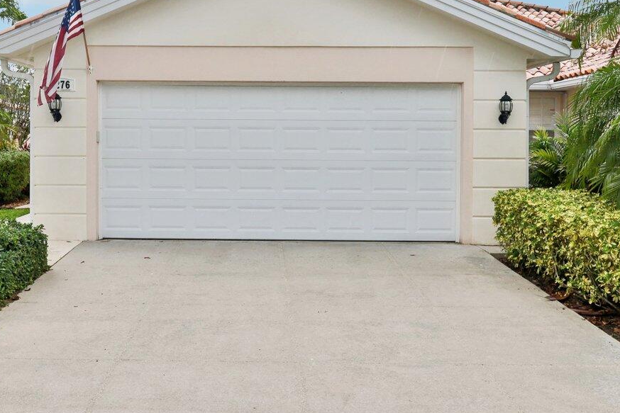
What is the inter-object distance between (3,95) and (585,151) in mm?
21520

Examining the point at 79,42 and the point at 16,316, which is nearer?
the point at 16,316

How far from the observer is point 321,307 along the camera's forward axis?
25.7ft

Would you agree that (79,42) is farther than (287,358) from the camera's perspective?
Yes

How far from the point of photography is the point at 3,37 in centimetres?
1127

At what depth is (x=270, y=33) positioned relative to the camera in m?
11.5

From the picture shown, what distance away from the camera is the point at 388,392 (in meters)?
5.43

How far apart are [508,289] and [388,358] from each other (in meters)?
3.02

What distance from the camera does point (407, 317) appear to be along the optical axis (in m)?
7.50

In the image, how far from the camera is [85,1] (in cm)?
1117

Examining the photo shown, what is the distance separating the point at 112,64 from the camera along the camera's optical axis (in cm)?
1145

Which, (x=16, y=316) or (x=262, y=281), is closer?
(x=16, y=316)

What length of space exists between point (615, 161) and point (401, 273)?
261 cm

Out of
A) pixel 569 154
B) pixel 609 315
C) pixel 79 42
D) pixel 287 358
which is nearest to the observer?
pixel 287 358

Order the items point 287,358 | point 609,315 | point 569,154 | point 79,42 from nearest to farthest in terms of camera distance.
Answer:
point 287,358 < point 609,315 < point 569,154 < point 79,42

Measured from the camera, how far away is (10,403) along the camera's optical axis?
16.5ft

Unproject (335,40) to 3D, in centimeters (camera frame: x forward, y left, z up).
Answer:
(1154, -33, 228)

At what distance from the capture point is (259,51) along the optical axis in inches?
454

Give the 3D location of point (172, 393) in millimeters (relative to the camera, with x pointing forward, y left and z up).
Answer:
(5290, 874, -1177)

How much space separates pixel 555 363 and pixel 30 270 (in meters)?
5.20

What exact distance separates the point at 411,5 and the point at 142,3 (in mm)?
3691

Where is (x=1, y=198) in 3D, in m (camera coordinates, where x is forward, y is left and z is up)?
(18.75, 7.03, 0.18)

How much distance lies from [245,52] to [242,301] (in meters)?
4.65
